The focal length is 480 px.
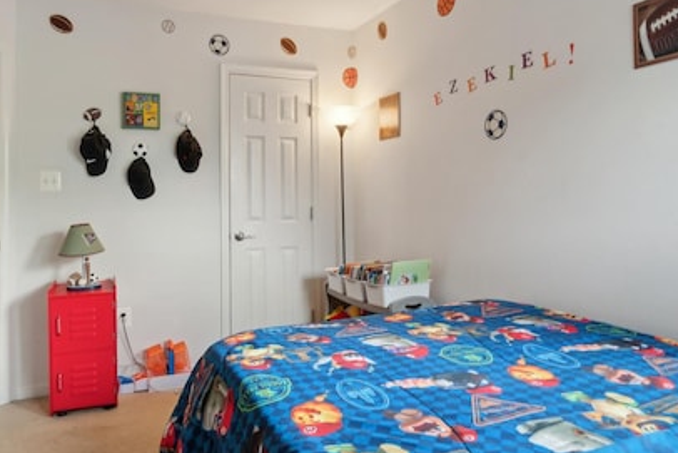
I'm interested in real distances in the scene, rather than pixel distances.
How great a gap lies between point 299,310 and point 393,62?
1.84 m

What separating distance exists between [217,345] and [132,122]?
1.91m

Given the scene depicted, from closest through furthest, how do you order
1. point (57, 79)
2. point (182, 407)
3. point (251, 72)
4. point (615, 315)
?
point (182, 407) → point (615, 315) → point (57, 79) → point (251, 72)

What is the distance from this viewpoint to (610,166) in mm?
1951

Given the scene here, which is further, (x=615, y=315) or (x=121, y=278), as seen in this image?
(x=121, y=278)

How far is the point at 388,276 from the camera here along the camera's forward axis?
8.78ft

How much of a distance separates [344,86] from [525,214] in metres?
1.81

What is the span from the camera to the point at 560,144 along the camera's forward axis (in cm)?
212

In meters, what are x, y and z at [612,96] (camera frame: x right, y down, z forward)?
(1.01, -0.50, 1.92)

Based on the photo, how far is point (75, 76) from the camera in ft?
9.08

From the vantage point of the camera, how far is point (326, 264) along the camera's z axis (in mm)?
3621

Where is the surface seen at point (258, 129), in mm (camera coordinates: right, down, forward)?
(-578, -686, 3312)

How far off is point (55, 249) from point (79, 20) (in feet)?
4.71

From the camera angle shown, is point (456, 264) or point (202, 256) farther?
point (202, 256)

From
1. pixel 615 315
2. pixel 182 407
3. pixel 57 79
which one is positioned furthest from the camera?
pixel 57 79

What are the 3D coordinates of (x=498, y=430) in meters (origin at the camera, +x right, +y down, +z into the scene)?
(0.32, 0.41, 1.07)

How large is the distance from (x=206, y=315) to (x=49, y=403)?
1.03 m

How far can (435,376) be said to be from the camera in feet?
4.50

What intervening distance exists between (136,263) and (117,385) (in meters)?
0.73

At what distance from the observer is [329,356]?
149 cm

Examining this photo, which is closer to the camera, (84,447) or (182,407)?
(182,407)

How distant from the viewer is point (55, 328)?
2568mm

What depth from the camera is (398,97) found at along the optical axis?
3.10m
